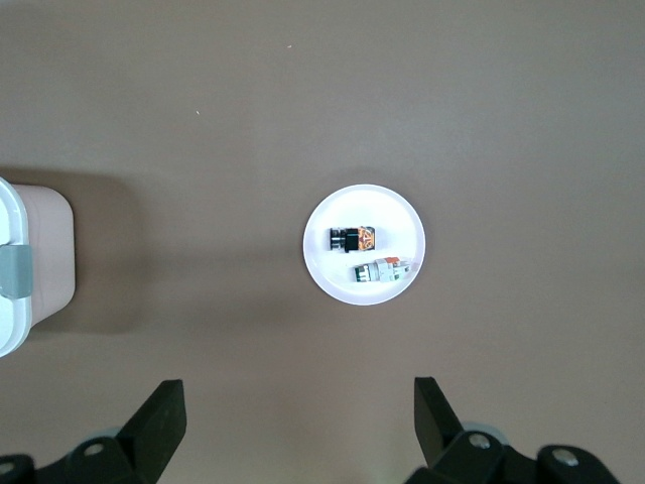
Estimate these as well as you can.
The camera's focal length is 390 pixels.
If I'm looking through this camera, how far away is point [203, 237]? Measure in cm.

60.8 cm

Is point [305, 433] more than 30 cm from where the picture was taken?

yes

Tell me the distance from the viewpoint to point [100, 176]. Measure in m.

0.597 m

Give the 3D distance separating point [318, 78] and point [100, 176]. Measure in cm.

36.7 cm

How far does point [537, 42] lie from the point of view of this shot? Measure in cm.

56.3 cm

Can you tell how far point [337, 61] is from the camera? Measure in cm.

57.0 cm

